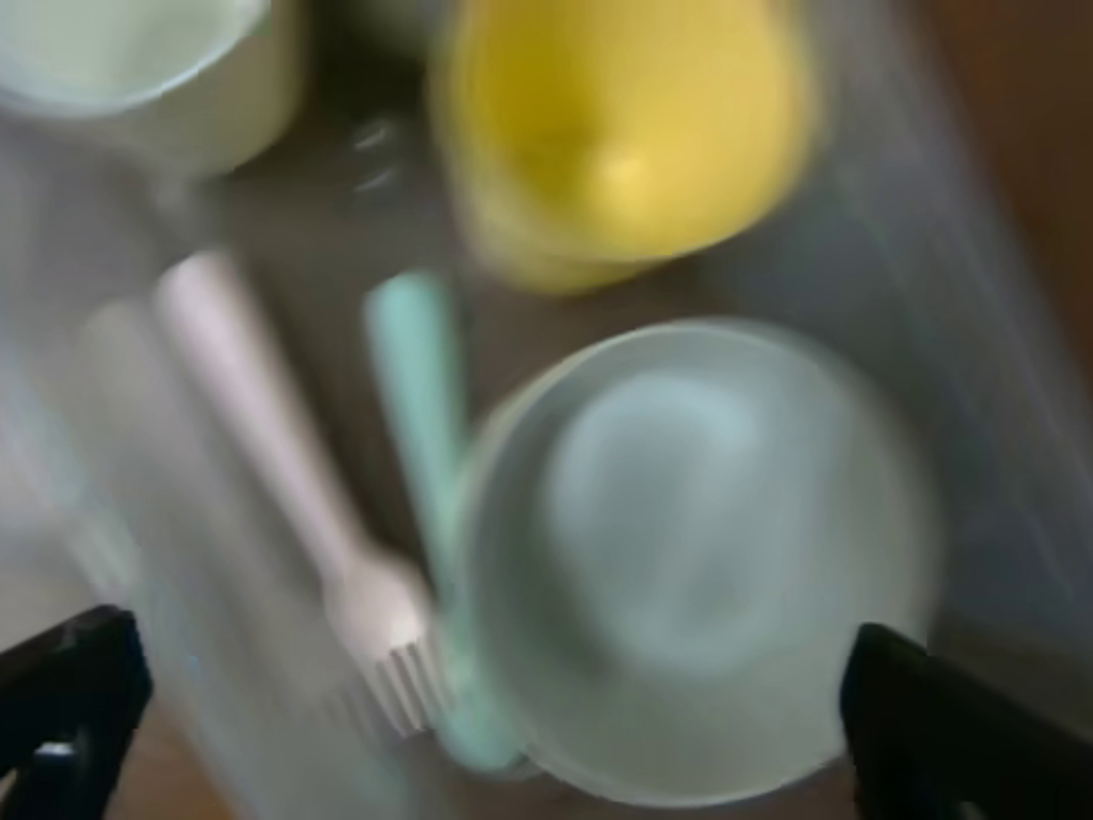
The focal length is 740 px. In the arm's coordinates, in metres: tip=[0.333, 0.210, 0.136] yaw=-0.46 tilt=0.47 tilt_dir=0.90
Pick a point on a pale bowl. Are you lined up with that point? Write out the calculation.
Pale bowl: at (693, 547)
Spot straight below the gripper: (446, 560)
Offset right in the image: about 0.070 m
Offset up in the image: about -0.001 m
Image right, in the arm's axes = (cos(yaw), sin(yaw)) = (cos(-0.46), sin(-0.46)) = (0.896, -0.444)
Image up, in the arm's axes = (-sin(yaw), cos(yaw)) = (0.444, 0.896)
Move = offset right * image right + offset up * image up = 0.070 * (0.896, -0.444) + (-0.001) * (0.444, 0.896) = (0.062, -0.032) m
New position = tip + move = (0.333, 0.210) + (0.062, -0.032) = (0.395, 0.178) m
Distance to move = sqrt(0.062^2 + (-0.032)^2) = 0.070 m
Lined up (within 0.02 m)? 0.070 >= 0.02, so no
